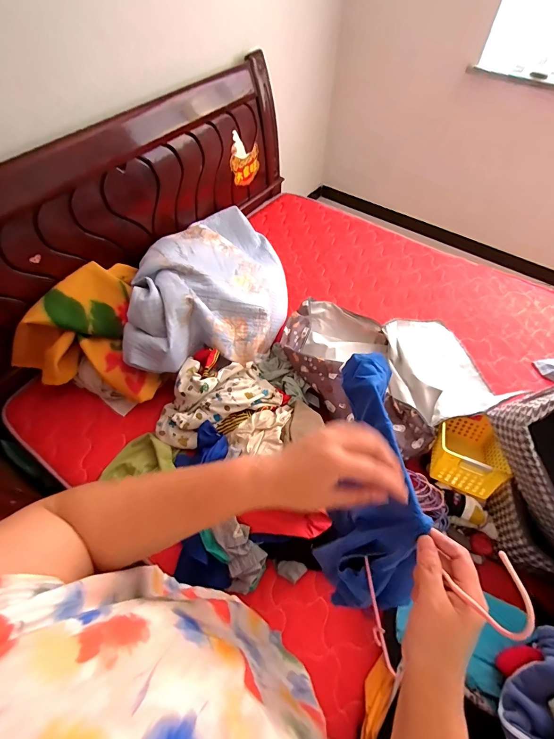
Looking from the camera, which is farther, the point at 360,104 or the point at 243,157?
the point at 360,104

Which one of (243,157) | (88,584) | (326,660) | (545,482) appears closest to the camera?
(88,584)

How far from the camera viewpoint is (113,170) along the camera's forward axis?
1.138 meters

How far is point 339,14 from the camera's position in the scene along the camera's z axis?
5.809 ft

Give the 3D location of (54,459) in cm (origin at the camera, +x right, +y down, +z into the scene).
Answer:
(-71.9, 29.1, 109.5)

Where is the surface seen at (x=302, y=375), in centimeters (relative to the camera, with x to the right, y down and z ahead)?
(8.4, 2.1, 112.6)

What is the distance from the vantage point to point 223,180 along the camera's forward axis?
4.928 ft

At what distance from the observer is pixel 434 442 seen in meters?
0.992

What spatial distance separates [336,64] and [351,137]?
372 mm

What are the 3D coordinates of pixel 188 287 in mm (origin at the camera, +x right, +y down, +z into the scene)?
(-289, -270, 1115)

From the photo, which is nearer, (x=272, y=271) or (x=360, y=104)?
(x=272, y=271)

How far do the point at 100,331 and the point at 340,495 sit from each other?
1.098 m

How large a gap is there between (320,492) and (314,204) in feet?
5.938

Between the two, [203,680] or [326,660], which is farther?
[326,660]

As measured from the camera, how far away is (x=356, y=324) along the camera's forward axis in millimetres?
1335

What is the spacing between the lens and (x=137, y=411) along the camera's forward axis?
1.170 metres

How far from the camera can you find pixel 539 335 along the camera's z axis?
135.2 centimetres

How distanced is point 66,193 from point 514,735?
5.446 feet

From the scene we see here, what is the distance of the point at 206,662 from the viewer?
0.260 metres

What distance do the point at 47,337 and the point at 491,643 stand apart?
4.639ft

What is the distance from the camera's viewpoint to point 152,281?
1.075 metres

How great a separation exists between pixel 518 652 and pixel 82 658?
0.843 metres

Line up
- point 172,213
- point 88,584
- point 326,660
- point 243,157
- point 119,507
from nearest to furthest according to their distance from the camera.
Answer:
point 88,584 → point 119,507 → point 326,660 → point 172,213 → point 243,157
